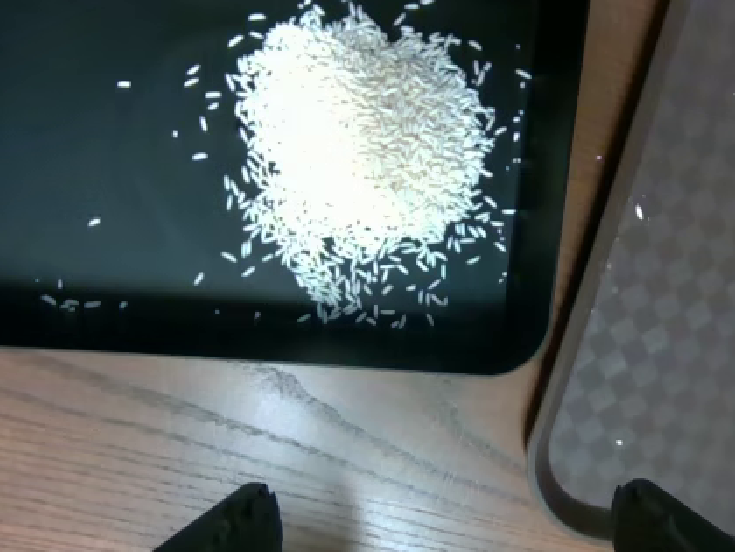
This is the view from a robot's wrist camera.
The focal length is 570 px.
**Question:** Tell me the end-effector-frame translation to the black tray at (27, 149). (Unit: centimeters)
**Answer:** left: 17.4, up: 2.9, forward: 17.1

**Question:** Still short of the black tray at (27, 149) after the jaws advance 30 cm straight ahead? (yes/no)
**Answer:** no

